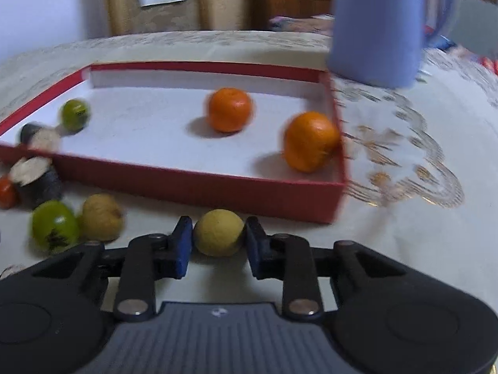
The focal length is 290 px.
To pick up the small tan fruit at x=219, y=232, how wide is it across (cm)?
2.3 centimeters

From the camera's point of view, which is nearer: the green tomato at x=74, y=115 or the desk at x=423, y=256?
The desk

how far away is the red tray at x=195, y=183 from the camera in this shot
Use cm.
17.3 centimeters

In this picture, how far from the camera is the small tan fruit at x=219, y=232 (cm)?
13.3 centimeters

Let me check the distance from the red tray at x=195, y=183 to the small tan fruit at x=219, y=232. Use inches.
1.8 inches

